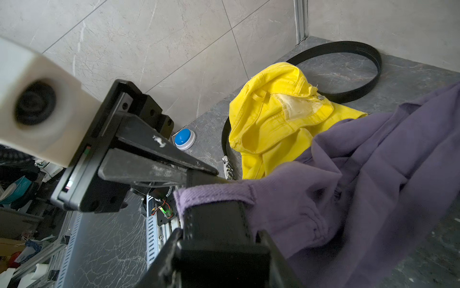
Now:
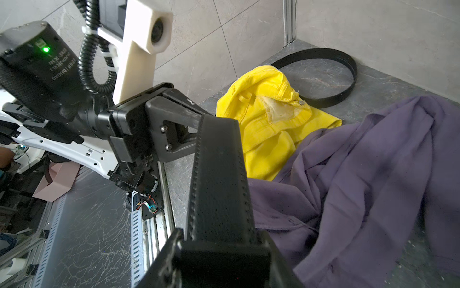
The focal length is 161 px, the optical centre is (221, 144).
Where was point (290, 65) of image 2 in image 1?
[304, 62]
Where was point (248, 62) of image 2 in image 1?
[259, 63]
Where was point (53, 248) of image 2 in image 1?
[72, 254]
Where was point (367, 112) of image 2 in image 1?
[398, 103]
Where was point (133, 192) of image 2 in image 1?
[148, 197]
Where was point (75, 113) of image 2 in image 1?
moved
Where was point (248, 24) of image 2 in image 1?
[259, 24]
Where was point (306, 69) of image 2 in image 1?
[322, 64]
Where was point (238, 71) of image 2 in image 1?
[250, 72]
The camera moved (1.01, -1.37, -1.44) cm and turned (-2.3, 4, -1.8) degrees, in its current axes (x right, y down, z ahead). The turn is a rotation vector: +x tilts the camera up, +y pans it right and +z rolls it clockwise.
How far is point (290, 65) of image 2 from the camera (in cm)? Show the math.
Same point in image 1: (304, 62)
Lens distortion: small, but non-square pixels can throw off triangulation
Estimated depth ~ 60.6 cm
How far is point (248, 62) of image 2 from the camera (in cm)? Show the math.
Same point in image 1: (259, 63)
Lens distortion: small, but non-square pixels can throw off triangulation
Estimated depth ~ 74.2 cm
